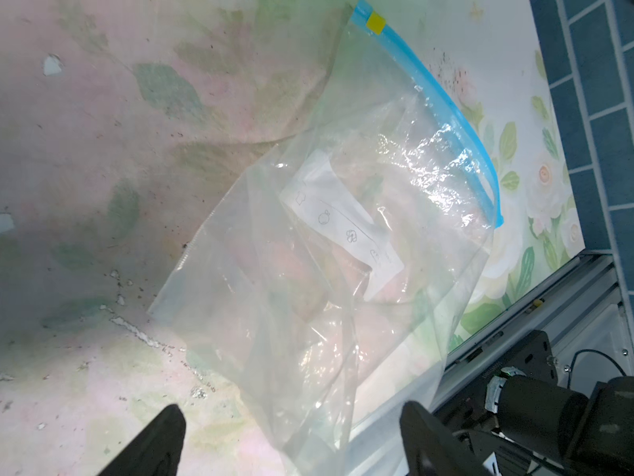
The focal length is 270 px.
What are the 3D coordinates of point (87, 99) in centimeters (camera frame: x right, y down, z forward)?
(-14.1, -8.0, 15.6)

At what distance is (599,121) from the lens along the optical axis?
426 mm

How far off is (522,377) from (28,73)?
46.4 cm

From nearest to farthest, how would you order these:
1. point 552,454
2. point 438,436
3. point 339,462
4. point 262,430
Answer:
point 438,436 → point 262,430 → point 339,462 → point 552,454

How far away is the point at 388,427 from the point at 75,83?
1.105 feet

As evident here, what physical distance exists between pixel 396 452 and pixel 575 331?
1.009 feet

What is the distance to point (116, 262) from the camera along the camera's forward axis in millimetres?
155

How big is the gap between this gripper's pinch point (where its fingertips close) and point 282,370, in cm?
11.4

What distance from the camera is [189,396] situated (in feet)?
0.55

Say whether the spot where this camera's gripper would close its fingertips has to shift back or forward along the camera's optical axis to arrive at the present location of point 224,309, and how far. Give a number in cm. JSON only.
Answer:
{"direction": "forward", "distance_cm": 9.1}

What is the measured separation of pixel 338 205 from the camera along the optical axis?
0.752 ft

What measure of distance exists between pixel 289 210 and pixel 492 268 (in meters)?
0.26

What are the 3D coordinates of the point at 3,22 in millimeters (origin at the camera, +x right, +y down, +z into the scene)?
(-175, -114, 140)

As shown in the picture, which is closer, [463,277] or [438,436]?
[438,436]

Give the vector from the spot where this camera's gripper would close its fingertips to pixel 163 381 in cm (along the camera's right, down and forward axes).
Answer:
(-9.2, 3.2, 7.0)

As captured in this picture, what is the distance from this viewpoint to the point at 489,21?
0.35 meters

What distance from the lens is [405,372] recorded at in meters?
0.26

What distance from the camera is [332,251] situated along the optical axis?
8.74 inches

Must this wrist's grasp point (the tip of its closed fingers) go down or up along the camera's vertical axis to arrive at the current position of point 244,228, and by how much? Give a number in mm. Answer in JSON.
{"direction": "up", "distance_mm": 62}

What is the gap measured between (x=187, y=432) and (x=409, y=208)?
0.25 m

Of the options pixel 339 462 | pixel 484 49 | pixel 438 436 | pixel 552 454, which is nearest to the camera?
pixel 438 436

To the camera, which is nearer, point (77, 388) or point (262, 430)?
point (77, 388)

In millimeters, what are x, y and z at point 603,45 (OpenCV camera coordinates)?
(372, -236, 407)

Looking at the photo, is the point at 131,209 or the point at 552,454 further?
the point at 552,454

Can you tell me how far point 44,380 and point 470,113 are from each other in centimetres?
42.6

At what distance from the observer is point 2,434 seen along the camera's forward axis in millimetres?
123

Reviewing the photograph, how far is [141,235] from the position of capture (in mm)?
163
